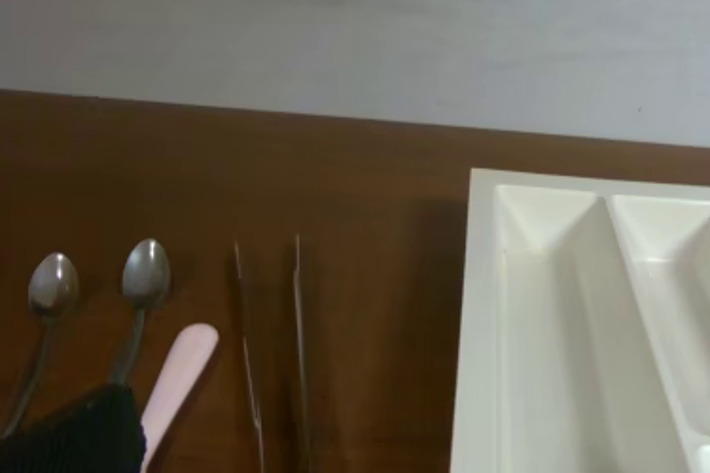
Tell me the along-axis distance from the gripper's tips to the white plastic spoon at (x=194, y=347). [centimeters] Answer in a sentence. Along where the gripper points, the separation between its tips and the white plastic spoon at (x=194, y=347) is 19.2 centimeters.
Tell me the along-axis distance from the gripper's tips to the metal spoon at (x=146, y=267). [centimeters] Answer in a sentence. Along where the gripper points, the separation between its tips and the metal spoon at (x=146, y=267) is 24.4 centimeters.
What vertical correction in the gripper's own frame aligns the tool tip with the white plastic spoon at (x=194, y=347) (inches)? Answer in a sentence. In the gripper frame, the vertical correction needed to align with the white plastic spoon at (x=194, y=347) is 5.8 inches down.
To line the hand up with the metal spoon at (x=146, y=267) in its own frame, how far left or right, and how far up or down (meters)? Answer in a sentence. The sideways and vertical offset from the gripper's axis to the metal spoon at (x=146, y=267) is 0.177 meters to the left and 0.131 meters down.
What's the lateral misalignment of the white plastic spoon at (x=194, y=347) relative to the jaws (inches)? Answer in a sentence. I need to move sideways to line up with the white plastic spoon at (x=194, y=347), and the move is 5.2 inches to the left.
